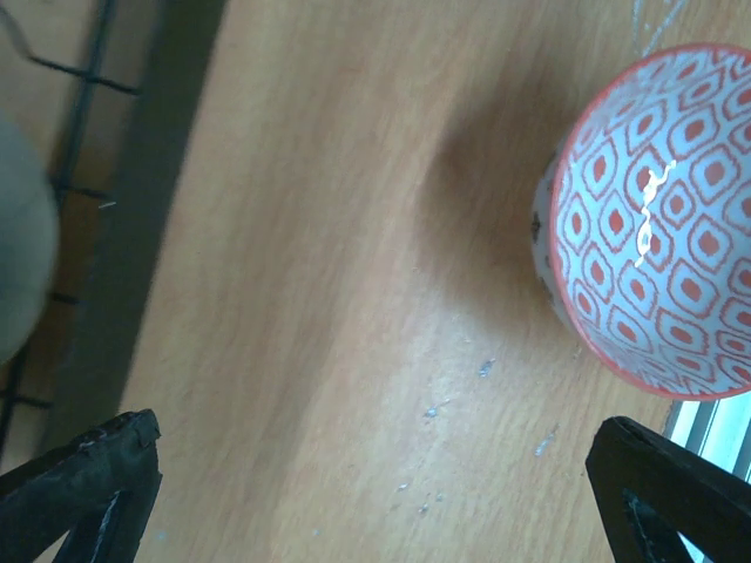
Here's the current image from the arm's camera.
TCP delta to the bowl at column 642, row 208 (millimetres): right by 115, then up by 13, then forward by 122
